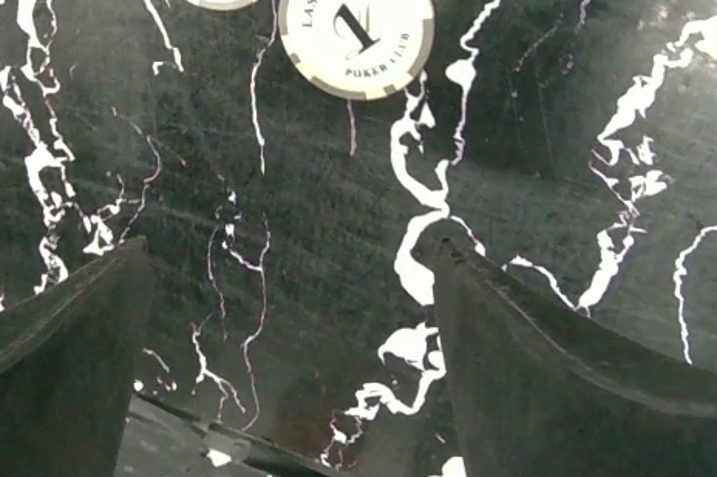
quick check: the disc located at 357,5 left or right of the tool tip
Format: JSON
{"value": "right"}
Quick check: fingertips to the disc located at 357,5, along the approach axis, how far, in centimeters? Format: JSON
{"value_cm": 5.4}
